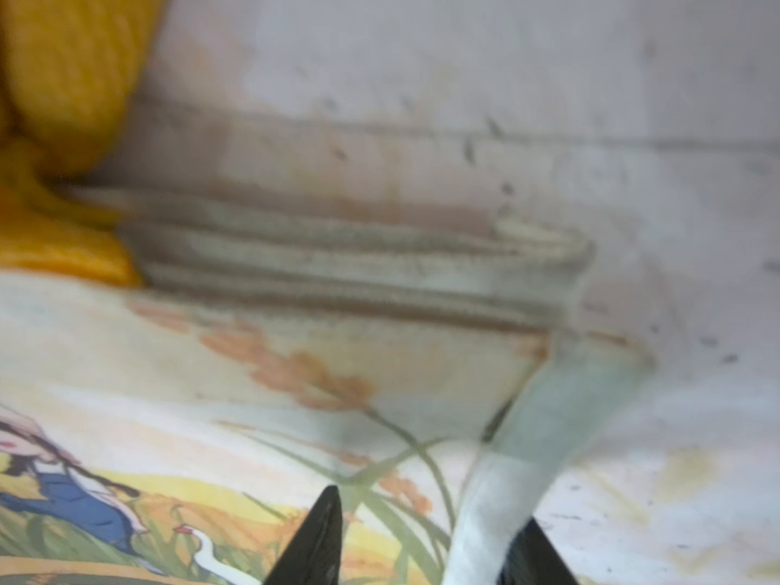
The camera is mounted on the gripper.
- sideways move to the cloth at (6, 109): Left by 0.061 metres
